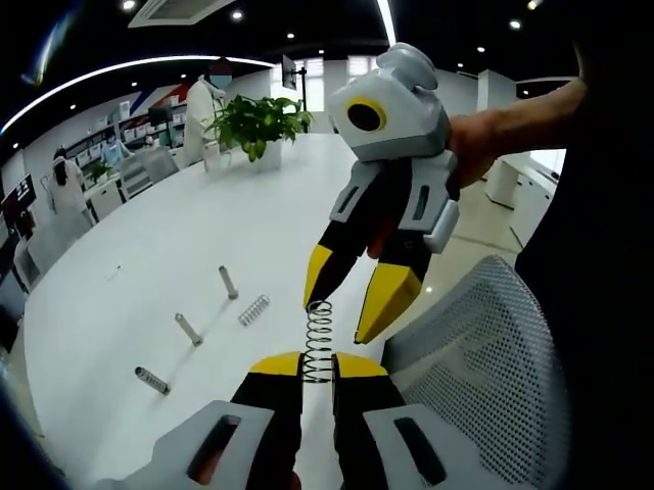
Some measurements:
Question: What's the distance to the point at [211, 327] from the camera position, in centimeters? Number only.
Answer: 26.3

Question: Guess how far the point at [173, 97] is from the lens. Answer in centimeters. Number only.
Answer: 333.6

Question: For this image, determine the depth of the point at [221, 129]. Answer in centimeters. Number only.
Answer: 67.2

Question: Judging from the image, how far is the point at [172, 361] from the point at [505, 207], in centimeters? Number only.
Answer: 415.6

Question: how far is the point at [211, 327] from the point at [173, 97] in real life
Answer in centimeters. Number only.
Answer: 622.9

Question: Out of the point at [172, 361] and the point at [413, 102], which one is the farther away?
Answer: point at [172, 361]

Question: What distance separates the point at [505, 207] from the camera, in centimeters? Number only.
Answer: 258.5

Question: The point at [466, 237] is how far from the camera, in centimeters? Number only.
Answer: 188.0

